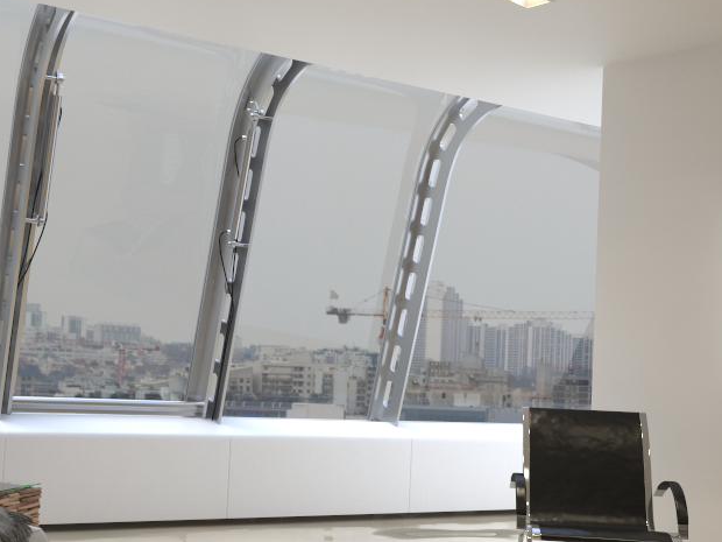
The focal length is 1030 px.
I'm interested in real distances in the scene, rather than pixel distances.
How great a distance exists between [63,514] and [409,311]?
10.0ft

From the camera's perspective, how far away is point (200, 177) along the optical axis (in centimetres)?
716

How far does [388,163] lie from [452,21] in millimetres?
2572

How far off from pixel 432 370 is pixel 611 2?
4116mm

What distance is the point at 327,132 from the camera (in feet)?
24.8

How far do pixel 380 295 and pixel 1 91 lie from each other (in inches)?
127

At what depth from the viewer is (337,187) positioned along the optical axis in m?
7.72

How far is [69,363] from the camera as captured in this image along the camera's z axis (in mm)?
6967

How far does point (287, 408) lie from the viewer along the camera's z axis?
26.0 feet

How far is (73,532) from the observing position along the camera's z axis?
647 cm

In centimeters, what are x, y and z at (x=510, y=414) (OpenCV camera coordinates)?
(132, 127, 910)

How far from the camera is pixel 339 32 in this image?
5.60 meters

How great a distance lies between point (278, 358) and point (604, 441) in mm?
3188

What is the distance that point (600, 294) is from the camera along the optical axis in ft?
19.3

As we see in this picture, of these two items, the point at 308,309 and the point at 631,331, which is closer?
the point at 631,331

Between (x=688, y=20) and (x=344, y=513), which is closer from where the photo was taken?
(x=688, y=20)

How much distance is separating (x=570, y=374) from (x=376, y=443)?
242 centimetres

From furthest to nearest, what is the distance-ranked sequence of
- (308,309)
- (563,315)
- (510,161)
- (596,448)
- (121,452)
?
(563,315), (510,161), (308,309), (121,452), (596,448)

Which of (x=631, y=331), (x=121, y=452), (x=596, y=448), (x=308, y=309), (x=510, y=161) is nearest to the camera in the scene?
(x=596, y=448)

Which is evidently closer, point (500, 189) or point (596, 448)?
point (596, 448)

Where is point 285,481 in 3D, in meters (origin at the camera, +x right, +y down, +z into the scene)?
(-0.54, 1.51, 7.31)

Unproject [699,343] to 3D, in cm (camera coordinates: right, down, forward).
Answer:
(176, 38, 542)

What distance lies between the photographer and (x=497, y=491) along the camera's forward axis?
833cm
